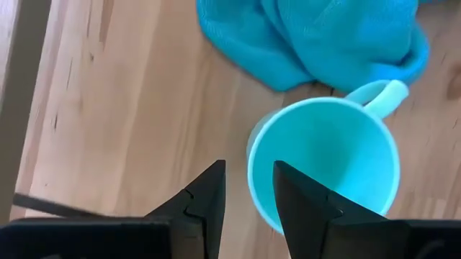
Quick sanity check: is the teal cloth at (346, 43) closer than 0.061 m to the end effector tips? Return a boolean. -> false
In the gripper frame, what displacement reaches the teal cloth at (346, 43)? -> 0.082 m right, then 0.058 m up, then 0.105 m forward
